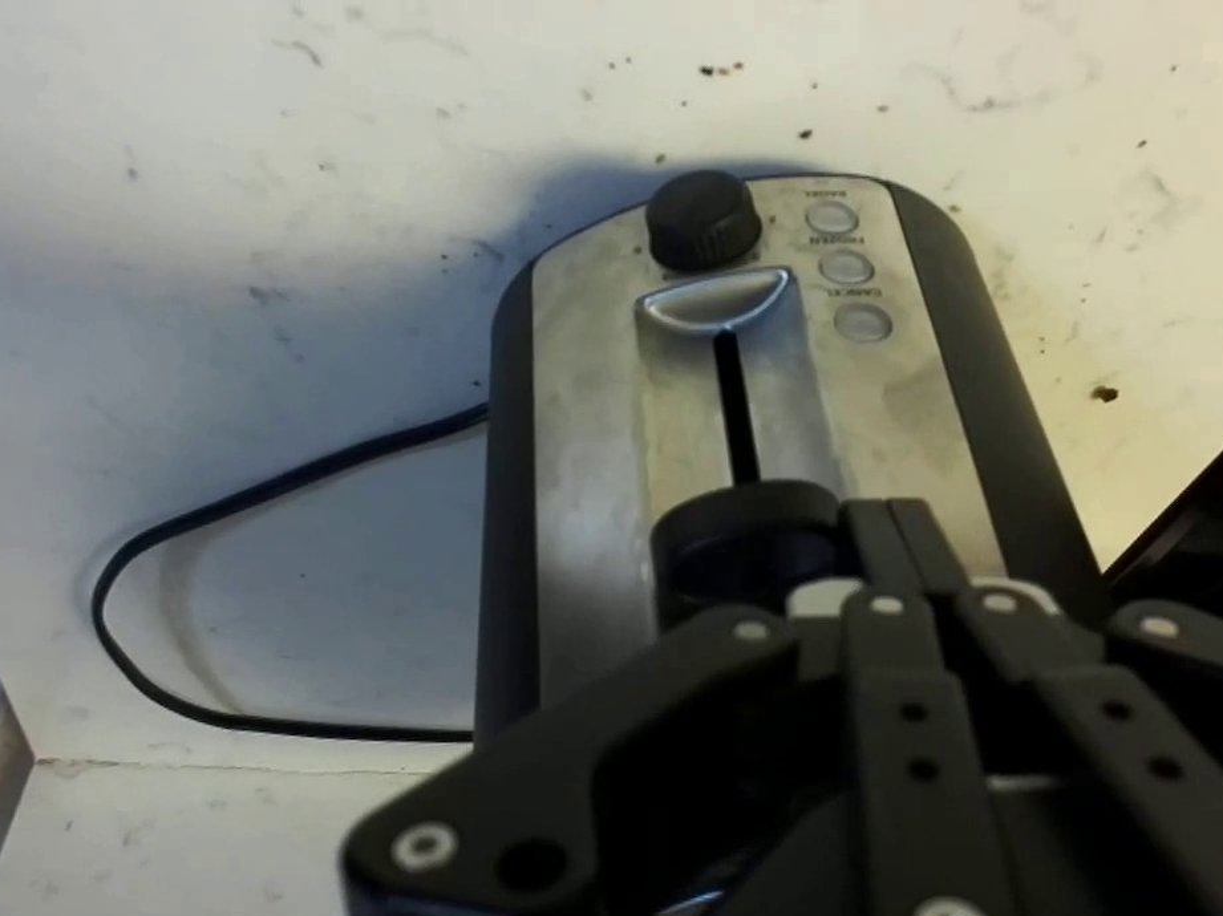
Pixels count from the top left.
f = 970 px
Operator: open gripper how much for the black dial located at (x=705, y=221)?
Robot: about 2.7 centimeters
